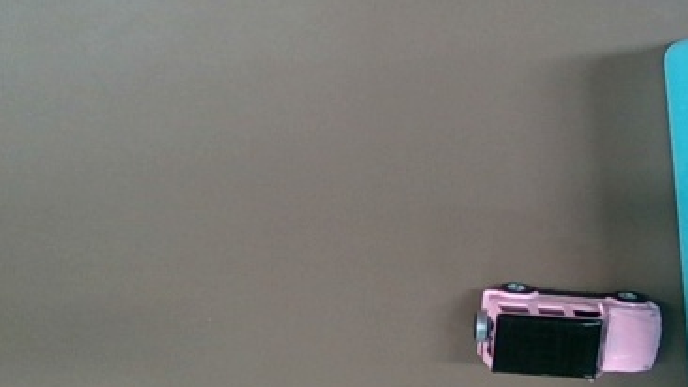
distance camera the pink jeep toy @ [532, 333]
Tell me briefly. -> Estimated at 482 millimetres.
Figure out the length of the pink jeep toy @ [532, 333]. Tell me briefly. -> Best guess, 127 millimetres.
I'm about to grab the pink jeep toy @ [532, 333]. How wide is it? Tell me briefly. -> Around 57 millimetres across.
